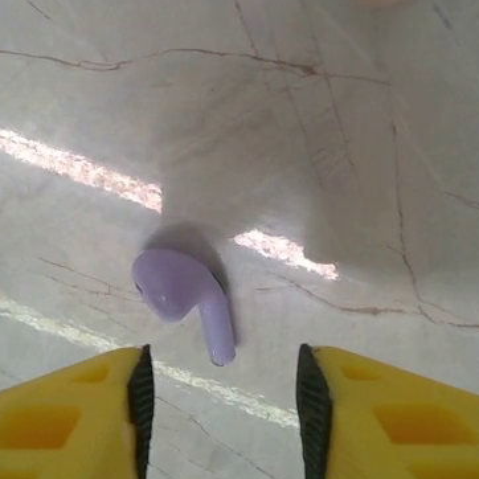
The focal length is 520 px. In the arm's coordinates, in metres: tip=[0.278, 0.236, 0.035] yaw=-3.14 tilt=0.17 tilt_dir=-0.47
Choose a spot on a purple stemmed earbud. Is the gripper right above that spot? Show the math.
Purple stemmed earbud: pixel (183, 289)
Going straight down, the gripper lands at: (240, 295)
Offset right in the image ≈ -0.011 m
Offset up in the image ≈ 0.005 m
Image right, in the arm's axes = (cos(yaw), sin(yaw)) = (cos(-3.14), sin(-3.14)) = (-1.000, -0.002)
Image up, in the arm's axes = (-sin(yaw), cos(yaw)) = (0.002, -1.000)
Move = offset right × image right + offset up × image up = -0.011 × (-1.000, -0.002) + 0.005 × (0.002, -1.000) = (0.011, -0.005) m
Goal = tip + move = (0.278, 0.236) + (0.011, -0.005) = (0.289, 0.231) m
Length of the move = √(0.011² + (-0.005)²) = 0.012 m
Lined up (within 0.02 m)? 0.012 < 0.02, so yes
